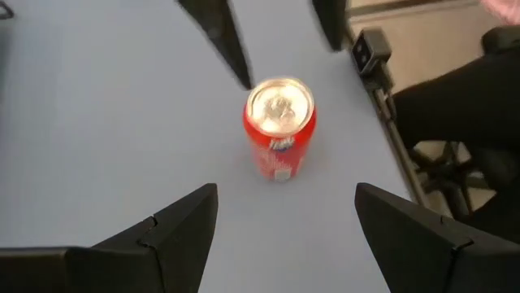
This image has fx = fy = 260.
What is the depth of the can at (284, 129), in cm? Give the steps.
Actual size ≈ 5.6 cm
Edge pixels: (244, 129), (314, 129)
Size in pixels = 314 − 244 = 70 px
Distance = focal length × actual size ÷ size in pixels = 260 × 5.6 ÷ 70 = 20.8 cm
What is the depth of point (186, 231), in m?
0.074
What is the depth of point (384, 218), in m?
0.084
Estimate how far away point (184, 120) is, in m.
0.340
